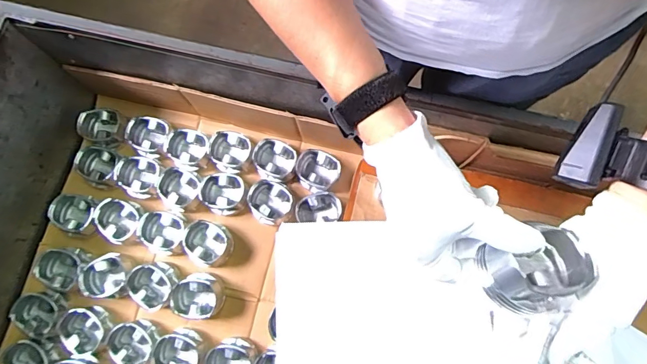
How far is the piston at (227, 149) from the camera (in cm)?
73.0
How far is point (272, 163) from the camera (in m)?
0.703
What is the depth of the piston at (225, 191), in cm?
71.2
